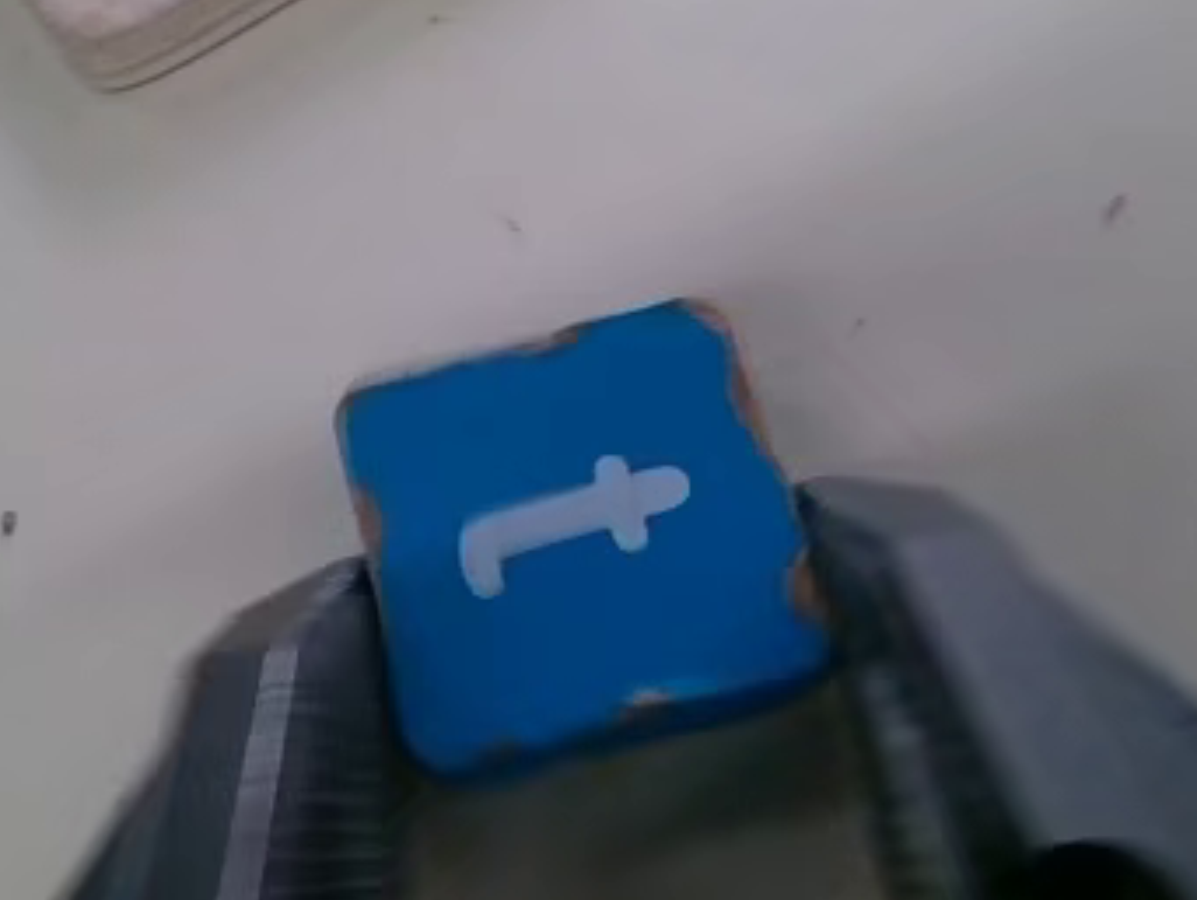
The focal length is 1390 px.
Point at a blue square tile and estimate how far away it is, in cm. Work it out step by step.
Pixel: (582, 537)
Edge pixels: (530, 345), (626, 729)
Size in pixels = √((626 − 530)² + (729 − 345)²) = 396 px
Actual size ≈ 3.0 cm
Distance = focal length × actual size ÷ size in pixels = 1390 × 3.0 ÷ 396 = 10.5 cm
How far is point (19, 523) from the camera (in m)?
0.118
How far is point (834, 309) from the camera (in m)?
0.116
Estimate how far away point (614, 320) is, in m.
0.106
